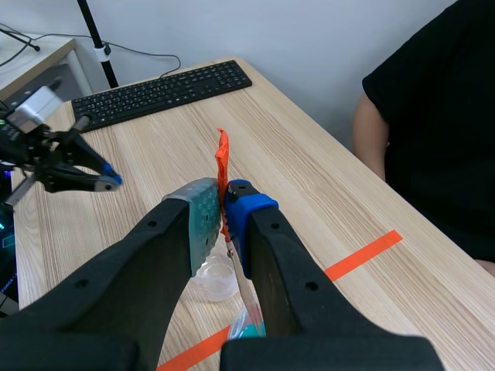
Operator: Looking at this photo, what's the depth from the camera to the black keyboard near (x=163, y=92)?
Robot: About 727 mm.
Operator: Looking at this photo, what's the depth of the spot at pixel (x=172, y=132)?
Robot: About 653 mm.
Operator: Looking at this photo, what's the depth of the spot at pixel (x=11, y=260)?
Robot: About 992 mm.
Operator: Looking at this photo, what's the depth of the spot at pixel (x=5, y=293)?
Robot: About 924 mm.
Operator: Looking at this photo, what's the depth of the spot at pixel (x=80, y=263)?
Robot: About 455 mm.
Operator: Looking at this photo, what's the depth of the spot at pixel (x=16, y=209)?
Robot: About 519 mm.
